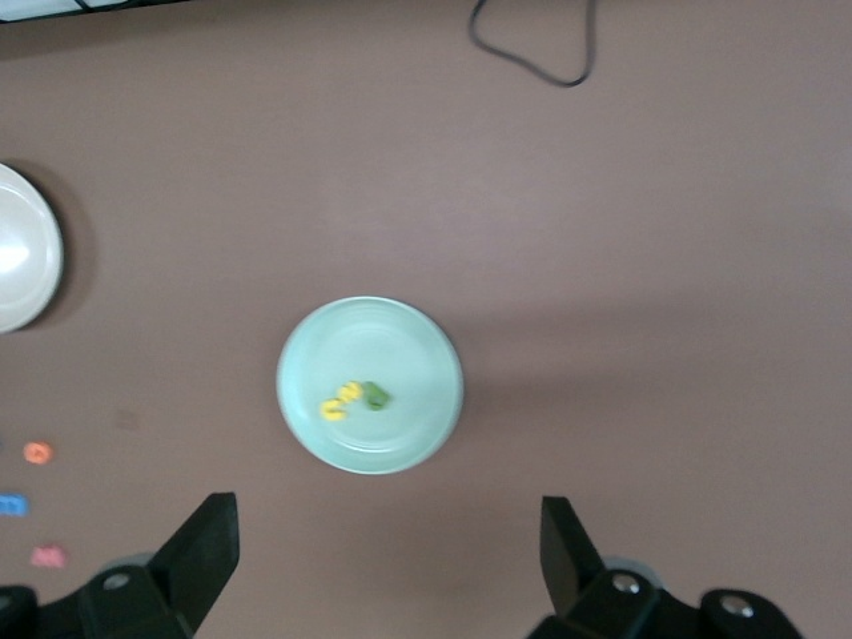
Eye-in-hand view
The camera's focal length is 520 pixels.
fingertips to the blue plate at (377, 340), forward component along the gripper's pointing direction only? 41.5 cm
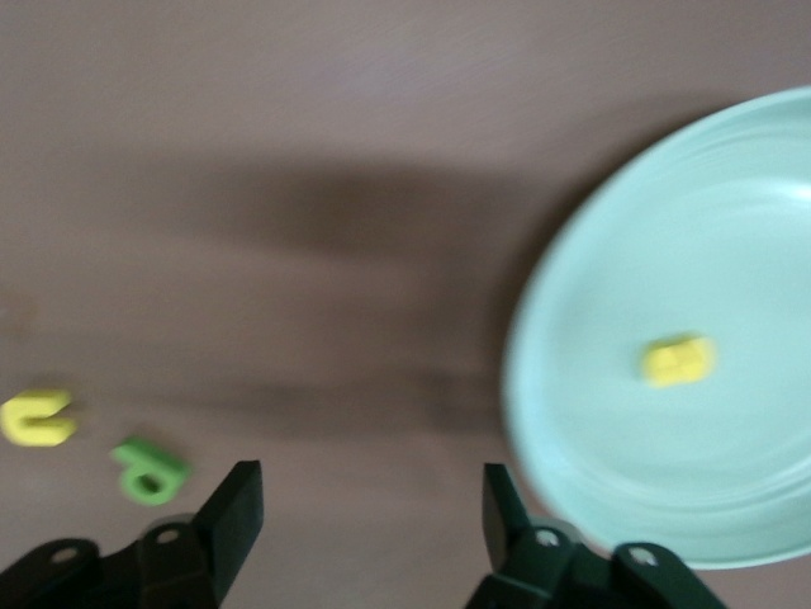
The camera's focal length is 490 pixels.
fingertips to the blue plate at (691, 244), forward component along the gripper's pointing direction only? 3.7 cm
